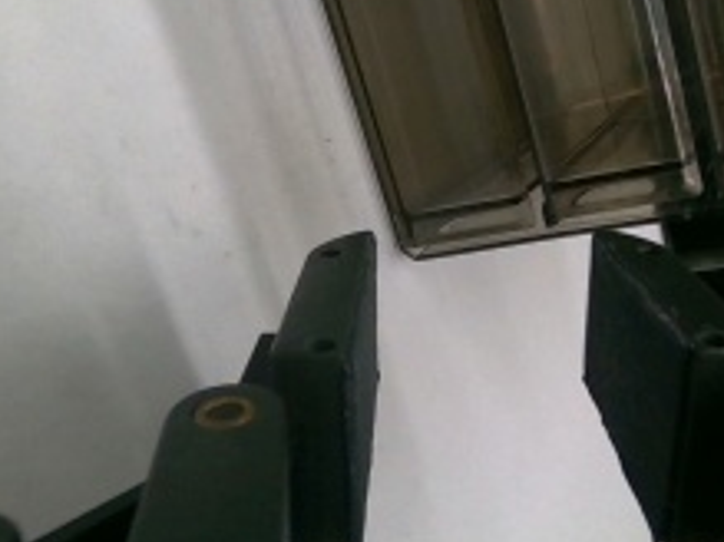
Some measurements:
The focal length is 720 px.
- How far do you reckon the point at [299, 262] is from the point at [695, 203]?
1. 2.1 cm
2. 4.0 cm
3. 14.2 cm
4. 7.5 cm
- 4. 7.5 cm
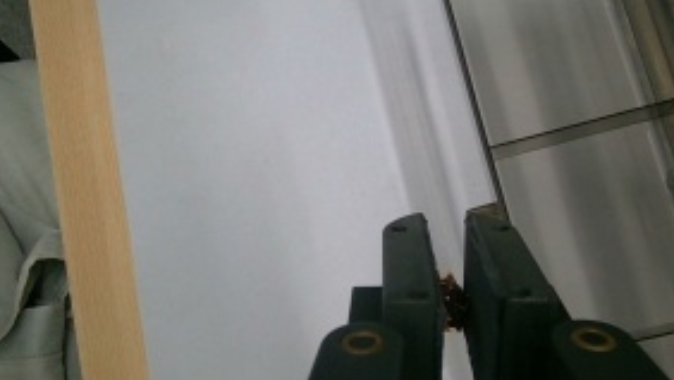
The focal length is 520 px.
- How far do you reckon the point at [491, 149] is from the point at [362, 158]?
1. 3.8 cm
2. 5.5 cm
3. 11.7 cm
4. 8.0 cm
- 2. 5.5 cm
